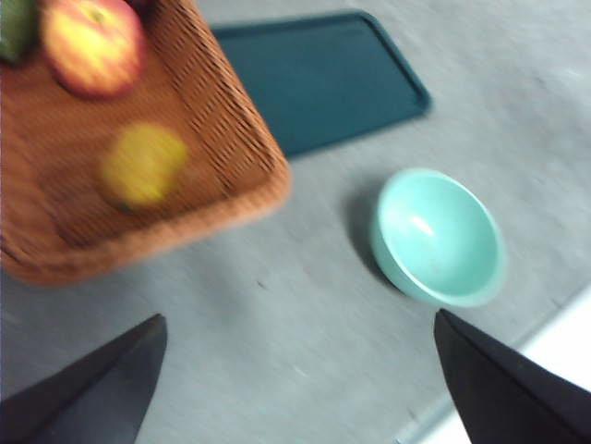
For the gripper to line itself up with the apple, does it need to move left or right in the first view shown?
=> Left.
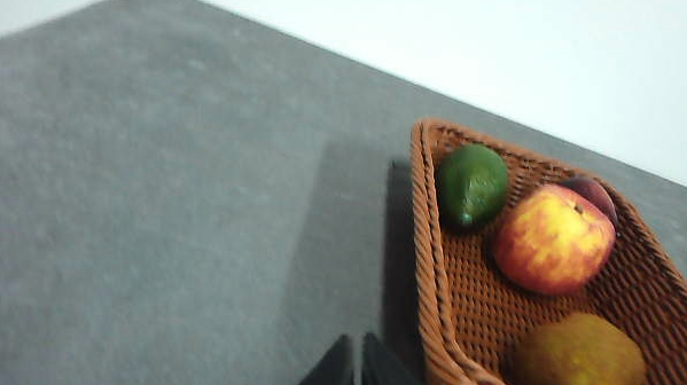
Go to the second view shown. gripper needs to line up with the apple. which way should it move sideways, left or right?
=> Right.
